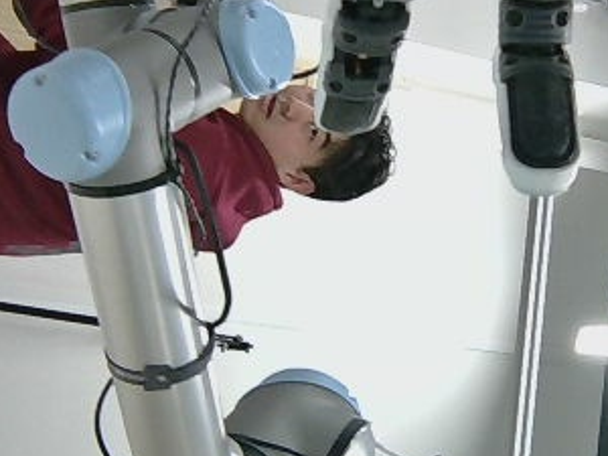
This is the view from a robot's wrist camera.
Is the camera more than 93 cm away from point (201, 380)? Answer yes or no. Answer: No
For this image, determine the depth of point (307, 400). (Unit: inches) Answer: 35.0 in
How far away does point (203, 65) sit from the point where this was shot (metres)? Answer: 0.723 m
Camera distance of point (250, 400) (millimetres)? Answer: 899 mm
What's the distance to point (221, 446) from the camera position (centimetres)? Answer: 76.0 cm
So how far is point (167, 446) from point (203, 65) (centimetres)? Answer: 29.0 cm
